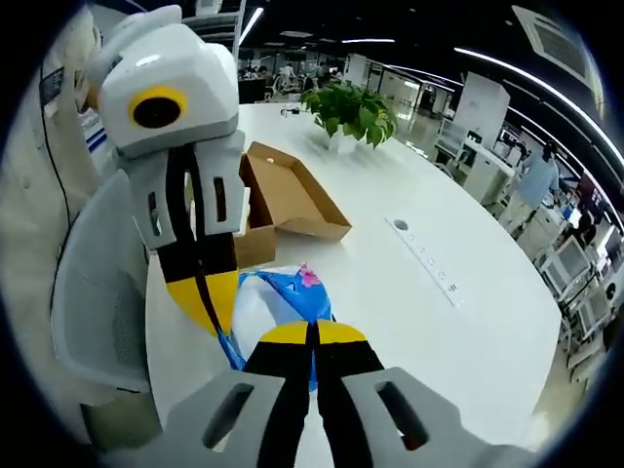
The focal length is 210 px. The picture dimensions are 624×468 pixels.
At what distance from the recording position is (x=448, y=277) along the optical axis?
0.392m

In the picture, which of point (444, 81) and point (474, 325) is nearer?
point (474, 325)

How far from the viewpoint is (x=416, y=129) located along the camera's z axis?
4414mm

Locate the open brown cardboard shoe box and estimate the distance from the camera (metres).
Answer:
(292, 199), 0.436 metres

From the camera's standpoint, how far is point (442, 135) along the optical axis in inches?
98.83

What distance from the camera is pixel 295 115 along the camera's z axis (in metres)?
1.224

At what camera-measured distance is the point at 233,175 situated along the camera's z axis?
0.360 feet

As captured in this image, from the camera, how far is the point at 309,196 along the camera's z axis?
0.504 meters

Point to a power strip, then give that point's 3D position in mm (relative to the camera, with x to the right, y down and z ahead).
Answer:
(423, 258), at (257, 66, 425)

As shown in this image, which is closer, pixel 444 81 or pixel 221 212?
pixel 221 212

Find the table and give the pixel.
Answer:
(419, 331)

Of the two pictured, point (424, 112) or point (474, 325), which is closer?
point (474, 325)

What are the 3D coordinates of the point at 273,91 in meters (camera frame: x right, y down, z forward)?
(-1.088, -3.856, 4.672)

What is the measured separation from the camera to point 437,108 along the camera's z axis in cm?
437.6

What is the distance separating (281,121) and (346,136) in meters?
0.531

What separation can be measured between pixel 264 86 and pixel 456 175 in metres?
3.268

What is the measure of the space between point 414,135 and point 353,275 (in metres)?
5.197

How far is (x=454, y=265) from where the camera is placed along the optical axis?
16.50 inches

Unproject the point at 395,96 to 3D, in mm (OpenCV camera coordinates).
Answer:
(2687, -4385, 5266)

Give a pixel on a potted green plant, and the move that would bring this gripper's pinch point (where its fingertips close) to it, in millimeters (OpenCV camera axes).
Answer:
(351, 113), offset (124, -466, 503)

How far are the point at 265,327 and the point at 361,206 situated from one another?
0.461 meters
